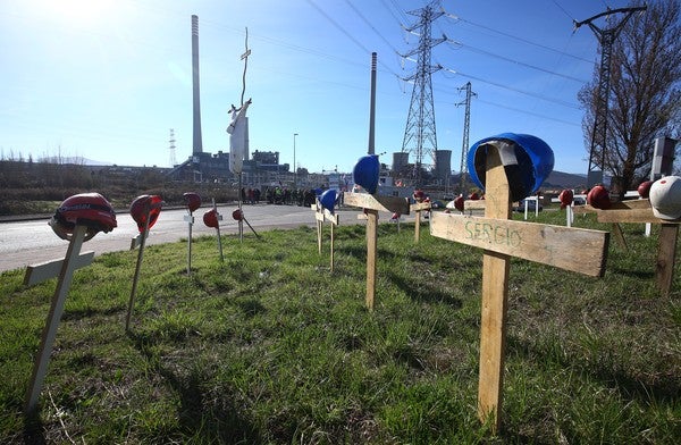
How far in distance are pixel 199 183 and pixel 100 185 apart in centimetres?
1728

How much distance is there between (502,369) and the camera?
6.69ft

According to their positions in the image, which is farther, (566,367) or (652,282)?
(652,282)

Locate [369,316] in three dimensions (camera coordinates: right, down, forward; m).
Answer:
(0.30, 0.96, 3.83)

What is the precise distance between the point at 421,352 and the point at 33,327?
386 centimetres

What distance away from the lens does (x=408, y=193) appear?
131 ft

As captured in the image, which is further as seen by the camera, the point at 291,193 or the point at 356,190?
the point at 291,193

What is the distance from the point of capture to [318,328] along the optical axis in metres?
3.56

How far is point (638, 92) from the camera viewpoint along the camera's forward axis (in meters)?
18.7

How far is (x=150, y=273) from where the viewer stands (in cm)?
628

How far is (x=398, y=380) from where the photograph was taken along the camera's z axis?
8.61 ft

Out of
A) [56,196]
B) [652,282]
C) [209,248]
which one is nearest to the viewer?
[652,282]

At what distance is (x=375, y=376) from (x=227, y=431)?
1055 mm

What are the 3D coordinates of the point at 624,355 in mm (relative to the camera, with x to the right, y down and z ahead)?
(2095, 983, 2760)

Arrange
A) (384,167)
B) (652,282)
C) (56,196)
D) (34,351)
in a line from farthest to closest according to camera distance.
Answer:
(384,167), (56,196), (652,282), (34,351)

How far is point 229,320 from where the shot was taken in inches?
153

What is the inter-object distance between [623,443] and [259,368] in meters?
2.28

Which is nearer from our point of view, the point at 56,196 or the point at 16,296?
the point at 16,296

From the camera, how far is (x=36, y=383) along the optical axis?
96.6 inches

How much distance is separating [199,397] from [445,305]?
2675 millimetres

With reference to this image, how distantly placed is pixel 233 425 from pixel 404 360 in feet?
4.57

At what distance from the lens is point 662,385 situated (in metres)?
2.42

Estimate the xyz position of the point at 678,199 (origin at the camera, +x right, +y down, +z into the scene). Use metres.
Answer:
(2.80, -0.19, 3.11)
